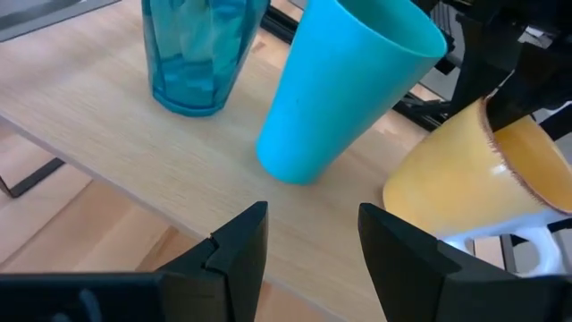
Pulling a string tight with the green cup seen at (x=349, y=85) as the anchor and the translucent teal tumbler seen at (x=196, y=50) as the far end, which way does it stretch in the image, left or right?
left
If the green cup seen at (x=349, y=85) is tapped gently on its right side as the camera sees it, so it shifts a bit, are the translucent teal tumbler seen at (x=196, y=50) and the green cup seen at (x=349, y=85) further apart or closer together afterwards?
closer together
